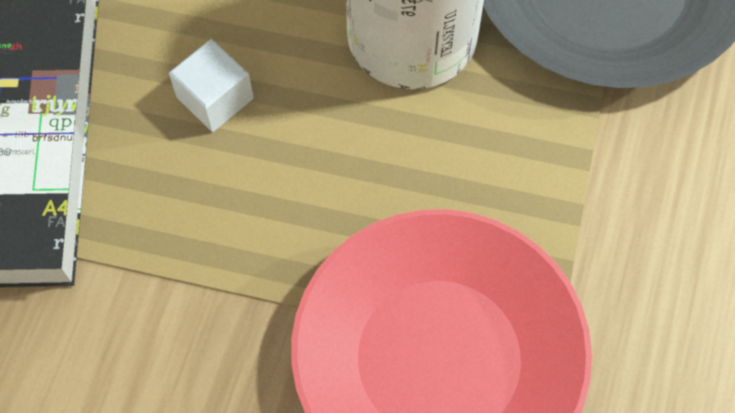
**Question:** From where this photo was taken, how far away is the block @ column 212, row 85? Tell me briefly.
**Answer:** Around 615mm.

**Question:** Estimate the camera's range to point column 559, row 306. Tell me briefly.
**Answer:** 578mm.

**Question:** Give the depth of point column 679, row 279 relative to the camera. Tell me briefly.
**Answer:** Close to 605mm.

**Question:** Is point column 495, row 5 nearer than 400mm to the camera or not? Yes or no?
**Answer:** No.

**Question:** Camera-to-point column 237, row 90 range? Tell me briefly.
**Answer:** I'd estimate 624mm.

